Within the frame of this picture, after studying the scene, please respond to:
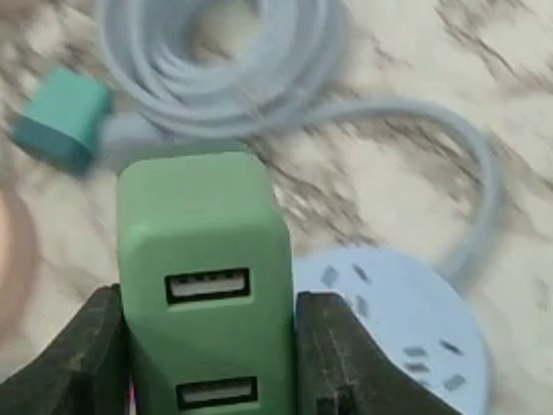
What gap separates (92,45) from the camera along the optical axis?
0.480m

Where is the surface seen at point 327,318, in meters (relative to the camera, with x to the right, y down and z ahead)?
(0.007, 0.016, 0.125)

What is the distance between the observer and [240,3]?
1.518 ft

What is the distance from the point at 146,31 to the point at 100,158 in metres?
0.075

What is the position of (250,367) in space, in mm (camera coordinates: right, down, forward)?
(-4, 24, 132)

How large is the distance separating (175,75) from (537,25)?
0.574 feet

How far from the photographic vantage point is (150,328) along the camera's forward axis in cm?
12.9

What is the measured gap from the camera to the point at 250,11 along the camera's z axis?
45.9 centimetres

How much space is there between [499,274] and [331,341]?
0.286 meters

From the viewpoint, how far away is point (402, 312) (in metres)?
0.361

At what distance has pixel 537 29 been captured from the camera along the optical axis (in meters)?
0.421

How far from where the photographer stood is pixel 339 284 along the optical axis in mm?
371

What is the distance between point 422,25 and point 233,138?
111mm

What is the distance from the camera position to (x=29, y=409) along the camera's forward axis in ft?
0.300

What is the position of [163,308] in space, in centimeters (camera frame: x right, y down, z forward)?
(-1.7, 1.5, 12.9)

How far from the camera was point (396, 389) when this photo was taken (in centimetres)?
9.8

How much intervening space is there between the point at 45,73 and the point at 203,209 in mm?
376
